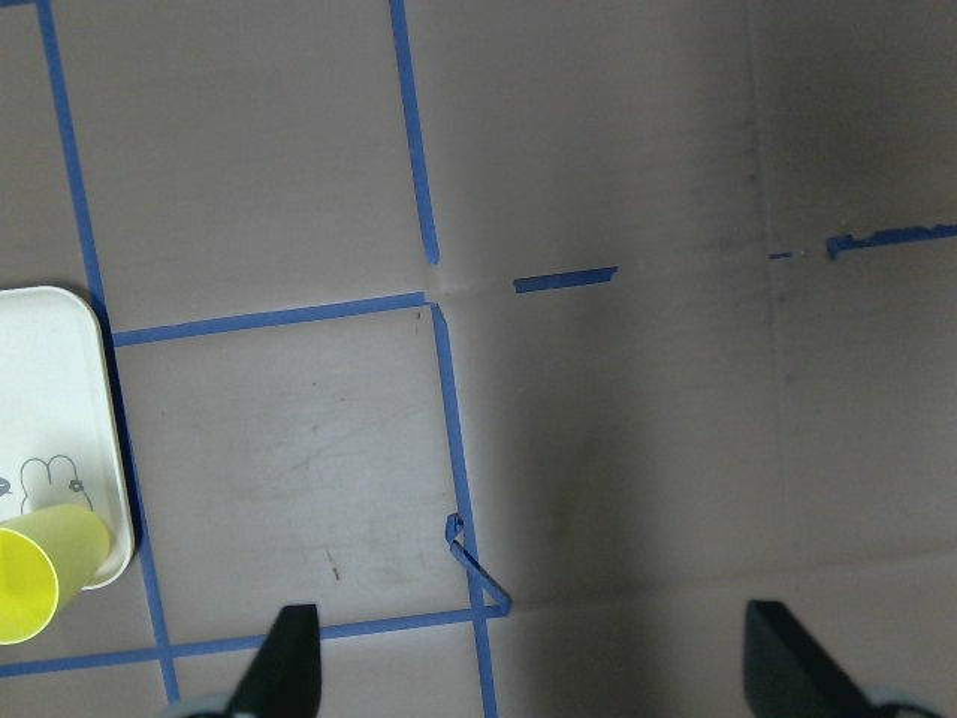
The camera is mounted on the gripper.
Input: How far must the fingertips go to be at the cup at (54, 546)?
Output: 40.5 centimetres.
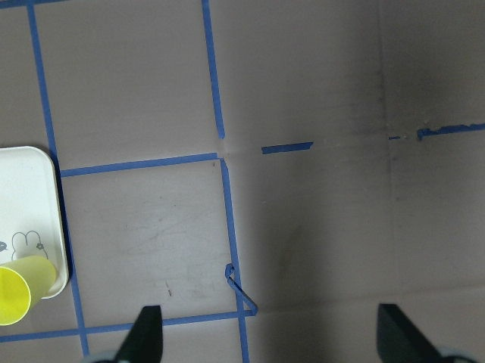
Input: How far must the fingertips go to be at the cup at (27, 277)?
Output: 40.6 centimetres.
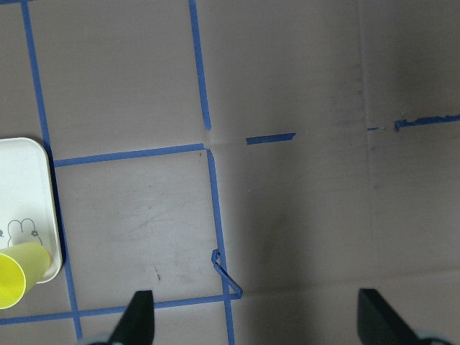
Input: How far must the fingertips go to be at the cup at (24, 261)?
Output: 40.9 centimetres.
